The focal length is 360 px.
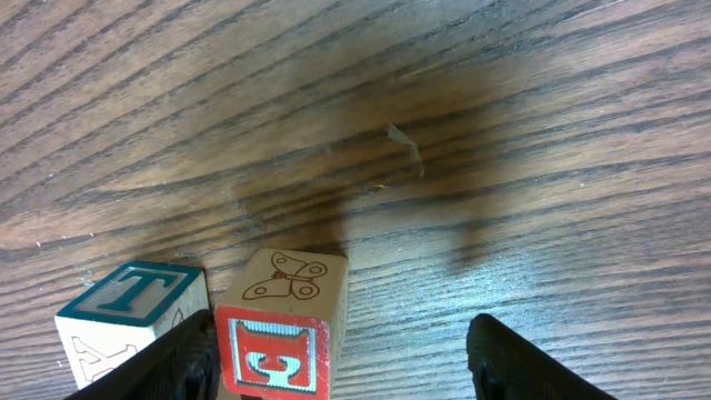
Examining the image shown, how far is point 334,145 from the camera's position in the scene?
10.2 centimetres

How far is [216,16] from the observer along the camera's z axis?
0.312ft

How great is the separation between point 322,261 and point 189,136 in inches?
2.17

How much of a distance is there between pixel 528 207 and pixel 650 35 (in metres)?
0.048

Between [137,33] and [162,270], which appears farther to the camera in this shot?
[162,270]

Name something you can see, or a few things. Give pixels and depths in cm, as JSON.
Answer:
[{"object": "red-printed wooden cube", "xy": [274, 339], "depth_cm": 8.7}]

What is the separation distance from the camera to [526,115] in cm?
9.2

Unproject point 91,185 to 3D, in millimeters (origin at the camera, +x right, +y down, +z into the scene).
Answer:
(-87, -5, 119)

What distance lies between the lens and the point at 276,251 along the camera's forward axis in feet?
0.371

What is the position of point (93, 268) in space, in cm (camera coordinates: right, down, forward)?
(-9.5, 2.6, 13.1)

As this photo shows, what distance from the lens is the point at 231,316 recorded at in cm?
8.6

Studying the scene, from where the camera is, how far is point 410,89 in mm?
94

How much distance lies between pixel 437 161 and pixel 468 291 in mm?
43

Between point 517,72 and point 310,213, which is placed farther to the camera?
point 310,213

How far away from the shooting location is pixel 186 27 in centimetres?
9.7

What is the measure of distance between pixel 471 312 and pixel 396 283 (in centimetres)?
2.6

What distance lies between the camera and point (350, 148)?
102 mm
